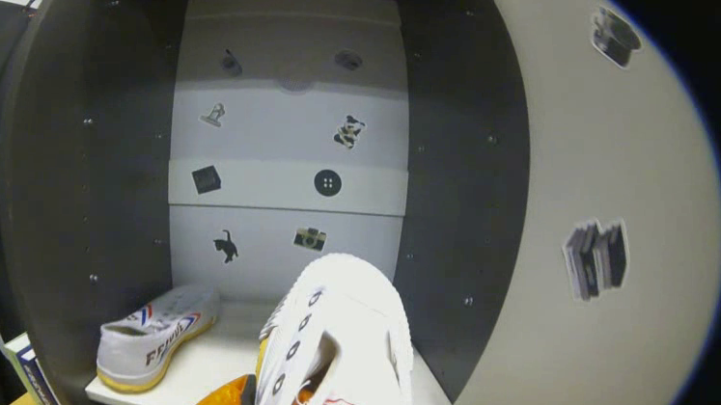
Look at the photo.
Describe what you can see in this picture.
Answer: Your gripper holds a white shoe in front of a dark-sided compartment decorated with stickers, where another white shoe sits on the left.
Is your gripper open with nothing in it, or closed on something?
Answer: Closed on a white shoe.
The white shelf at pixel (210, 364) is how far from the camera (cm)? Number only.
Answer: 25.2
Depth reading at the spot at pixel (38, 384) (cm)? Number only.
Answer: 17.9
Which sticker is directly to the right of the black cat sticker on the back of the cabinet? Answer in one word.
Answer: Camera
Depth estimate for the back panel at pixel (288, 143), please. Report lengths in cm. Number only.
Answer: 43.2
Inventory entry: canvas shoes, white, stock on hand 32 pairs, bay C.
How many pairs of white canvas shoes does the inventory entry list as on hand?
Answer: The entry lists 32 pairs on hand.
